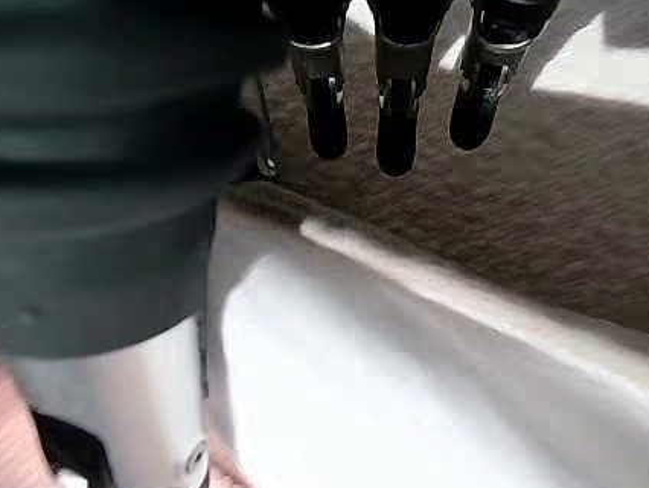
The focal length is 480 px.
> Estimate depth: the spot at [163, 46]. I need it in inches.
approximately 2.8 in
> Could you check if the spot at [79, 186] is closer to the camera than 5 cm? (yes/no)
no
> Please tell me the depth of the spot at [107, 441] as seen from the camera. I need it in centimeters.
approximately 12.1 cm
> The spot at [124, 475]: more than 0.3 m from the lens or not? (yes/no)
no
